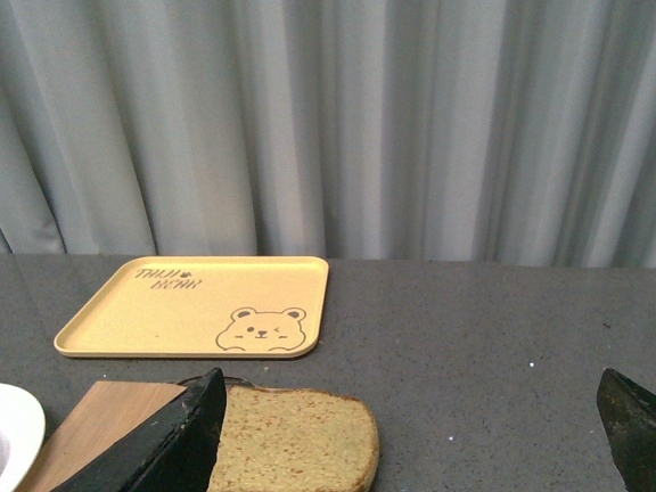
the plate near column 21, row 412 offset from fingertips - Left by 31.7cm, down by 23.6cm, forward by 21.2cm.
